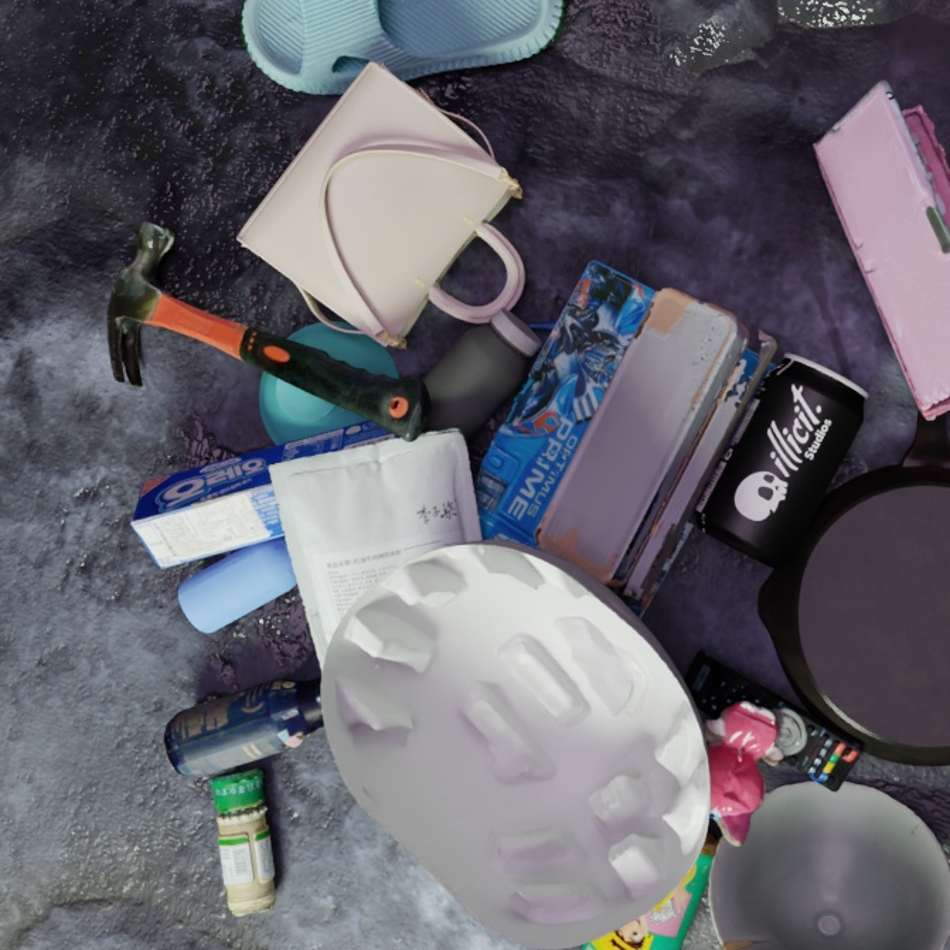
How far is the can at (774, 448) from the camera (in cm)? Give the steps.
Edges: (828, 369), (738, 551)
Actual span ≈ 15.1 cm
Span in the image = √((828 - 738)² + (551 - 369)²) = 203 px
Focal length ≈ 1300 px
Depth = focal length × actual span / span in the image = 1300 × 15.1 / 203 = 96.7 cm
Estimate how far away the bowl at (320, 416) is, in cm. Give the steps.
Edges: (261, 376), (398, 376)
Actual span ≈ 11.0 cm
Span in the image = 398 - 261 = 137 px
Depth = focal length × actual span / span in the image = 1300 × 11.0 / 137 = 104.4 cm
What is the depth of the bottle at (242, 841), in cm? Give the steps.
Edges: (236, 771), (254, 913)
Actual span ≈ 11.3 cm
Span in the image = √((254 - 236)² + (913 - 771)²) = 143 px
Depth = focal length × actual span / span in the image = 1300 × 11.3 / 143 = 102.7 cm
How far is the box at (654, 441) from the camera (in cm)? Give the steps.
Edges: (723, 309), (588, 574)
Actual span ≈ 21.6 cm
Span in the image = √((723 - 588)² + (574 - 309)²) = 297 px
Depth = focal length × actual span / span in the image = 1300 × 21.6 / 297 = 94.5 cm
